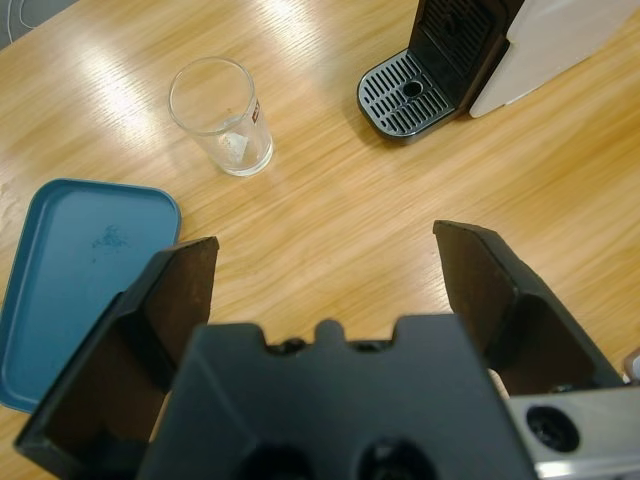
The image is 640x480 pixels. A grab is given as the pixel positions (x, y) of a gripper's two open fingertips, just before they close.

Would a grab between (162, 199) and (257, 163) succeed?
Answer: No

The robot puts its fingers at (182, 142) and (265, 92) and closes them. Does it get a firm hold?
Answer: Yes

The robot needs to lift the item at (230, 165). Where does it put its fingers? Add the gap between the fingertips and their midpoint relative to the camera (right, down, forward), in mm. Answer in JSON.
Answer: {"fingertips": [[175, 133], [263, 86]], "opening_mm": 90, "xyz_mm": [-97, -135, 268]}

